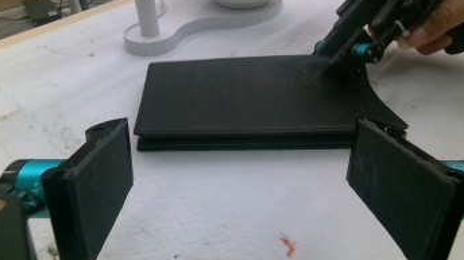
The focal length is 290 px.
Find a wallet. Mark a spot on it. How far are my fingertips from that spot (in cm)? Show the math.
Where the fingertips would meet: pixel (239, 151), depth ≈ 11.4 cm
Wallet: pixel (252, 103), depth ≈ 22.2 cm
Forward = object depth - fingertip depth = 22.2 - 11.4 = 10.8 cm
Right of the fingertips ≈ 1.9 cm
Down from the fingertips ≈ -3.0 cm
Straight-line distance = √(forward² + right² + down²) = √(10.8² + 1.9² + (-3.0)²) = 11.4 cm
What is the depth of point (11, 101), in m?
0.26
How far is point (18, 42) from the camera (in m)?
0.34
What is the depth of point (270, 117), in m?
0.21
